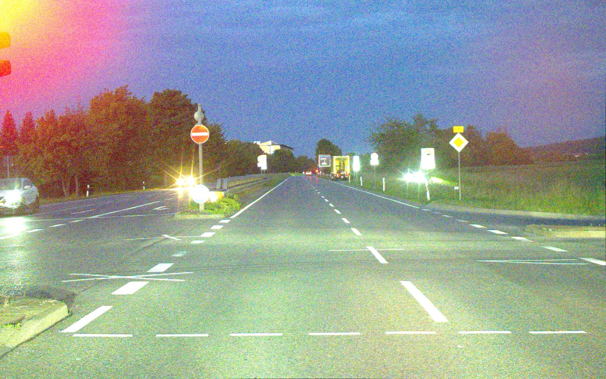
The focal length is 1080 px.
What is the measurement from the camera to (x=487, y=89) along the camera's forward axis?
4560 centimetres

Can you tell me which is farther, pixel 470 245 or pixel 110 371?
pixel 470 245

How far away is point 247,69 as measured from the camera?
34844 mm

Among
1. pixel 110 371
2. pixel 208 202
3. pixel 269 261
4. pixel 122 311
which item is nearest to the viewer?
pixel 110 371

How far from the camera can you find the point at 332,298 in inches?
510

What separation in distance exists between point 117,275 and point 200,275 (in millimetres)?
1197

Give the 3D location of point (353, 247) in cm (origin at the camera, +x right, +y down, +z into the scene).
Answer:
(106, 123, 2178)

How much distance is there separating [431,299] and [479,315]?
1399 mm

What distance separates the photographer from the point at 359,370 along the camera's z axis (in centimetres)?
821

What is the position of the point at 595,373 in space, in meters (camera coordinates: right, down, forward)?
(2.22, 1.41, 8.18)

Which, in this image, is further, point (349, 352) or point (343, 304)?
point (343, 304)

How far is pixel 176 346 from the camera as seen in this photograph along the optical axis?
9.47 metres

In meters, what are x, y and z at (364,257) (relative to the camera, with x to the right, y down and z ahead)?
(1.13, 1.27, 19.33)

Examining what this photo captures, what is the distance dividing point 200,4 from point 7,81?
24.1m

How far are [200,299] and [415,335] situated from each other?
3616 mm

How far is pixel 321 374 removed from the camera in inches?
323

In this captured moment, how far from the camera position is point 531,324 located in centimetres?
1080

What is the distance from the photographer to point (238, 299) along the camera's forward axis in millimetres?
12961

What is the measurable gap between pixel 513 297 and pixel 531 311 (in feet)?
4.76

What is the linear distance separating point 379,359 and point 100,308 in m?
4.38

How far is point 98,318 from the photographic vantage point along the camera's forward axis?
11190 millimetres

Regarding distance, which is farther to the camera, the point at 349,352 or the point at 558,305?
the point at 558,305

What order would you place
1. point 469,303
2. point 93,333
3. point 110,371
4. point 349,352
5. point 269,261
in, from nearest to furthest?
point 110,371, point 349,352, point 93,333, point 469,303, point 269,261
